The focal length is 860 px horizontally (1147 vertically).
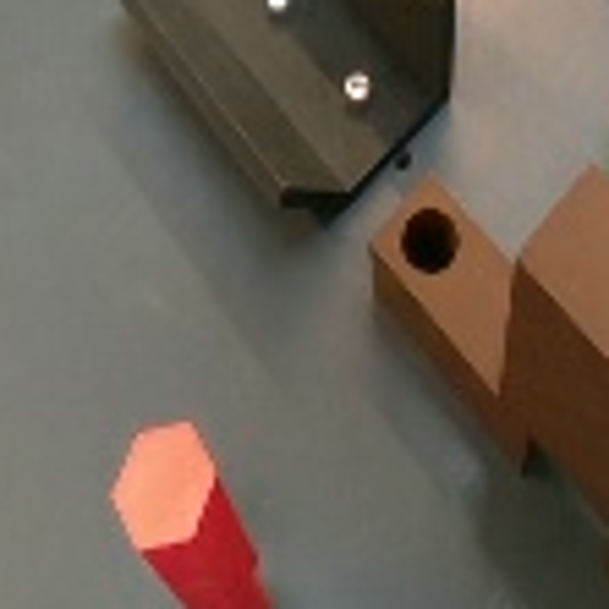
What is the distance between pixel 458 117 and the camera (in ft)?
1.114

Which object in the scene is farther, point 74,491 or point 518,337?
point 74,491

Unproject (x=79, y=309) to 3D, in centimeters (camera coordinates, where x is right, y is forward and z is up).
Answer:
(-8.1, 33.3, 0.0)

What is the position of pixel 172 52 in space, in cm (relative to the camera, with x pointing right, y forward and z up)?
(-4.8, 32.2, 7.1)

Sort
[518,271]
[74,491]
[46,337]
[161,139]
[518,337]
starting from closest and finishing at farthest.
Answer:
1. [518,271]
2. [518,337]
3. [74,491]
4. [46,337]
5. [161,139]

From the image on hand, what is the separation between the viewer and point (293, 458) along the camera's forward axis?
30.2cm

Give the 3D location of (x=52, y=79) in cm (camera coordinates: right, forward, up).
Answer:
(-10.5, 37.2, 7.2)

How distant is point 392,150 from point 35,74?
0.510 ft

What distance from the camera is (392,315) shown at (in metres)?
0.314

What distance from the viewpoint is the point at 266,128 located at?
0.319 m

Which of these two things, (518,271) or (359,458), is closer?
(518,271)

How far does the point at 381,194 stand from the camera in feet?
1.091

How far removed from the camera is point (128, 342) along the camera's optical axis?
1.067 feet

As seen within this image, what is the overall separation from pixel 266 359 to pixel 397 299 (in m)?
0.051

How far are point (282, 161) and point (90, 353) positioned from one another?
87 mm

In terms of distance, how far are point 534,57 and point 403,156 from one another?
66mm

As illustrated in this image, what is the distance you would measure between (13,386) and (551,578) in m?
0.192

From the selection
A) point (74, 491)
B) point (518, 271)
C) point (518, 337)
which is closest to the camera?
point (518, 271)

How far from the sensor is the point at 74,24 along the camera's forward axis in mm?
381

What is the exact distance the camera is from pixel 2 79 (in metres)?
0.375

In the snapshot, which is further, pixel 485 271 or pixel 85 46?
pixel 85 46

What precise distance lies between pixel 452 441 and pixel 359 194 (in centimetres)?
8.2

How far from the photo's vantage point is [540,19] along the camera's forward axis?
1.152ft
